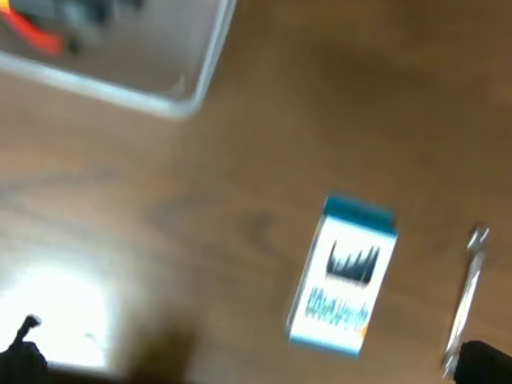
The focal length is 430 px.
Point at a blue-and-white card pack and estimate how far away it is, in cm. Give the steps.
Pixel: (354, 241)
Edges: (321, 346), (366, 204)
Apparent size = √((366 - 321)² + (346 - 204)²) = 149 px
Actual size ≈ 15.0 cm
Depth = focal length × actual size / apparent size = 430 × 15.0 / 149 = 43.3 cm
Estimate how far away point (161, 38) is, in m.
0.39
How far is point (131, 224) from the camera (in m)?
0.40
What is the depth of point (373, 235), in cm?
41.7
